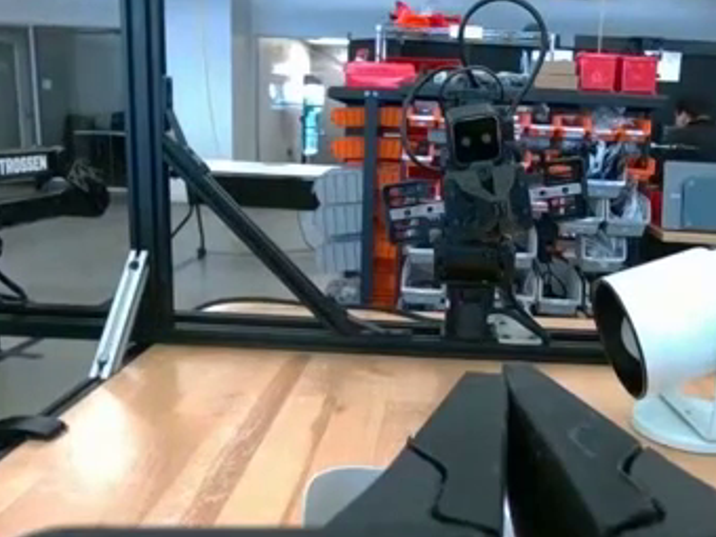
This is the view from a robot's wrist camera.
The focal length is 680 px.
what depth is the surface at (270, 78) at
4881 millimeters
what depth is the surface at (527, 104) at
2185 millimeters
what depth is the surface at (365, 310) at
850 millimeters
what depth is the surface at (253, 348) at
786 millimeters
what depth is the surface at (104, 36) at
4794 millimeters
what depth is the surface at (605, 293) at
580 millimeters
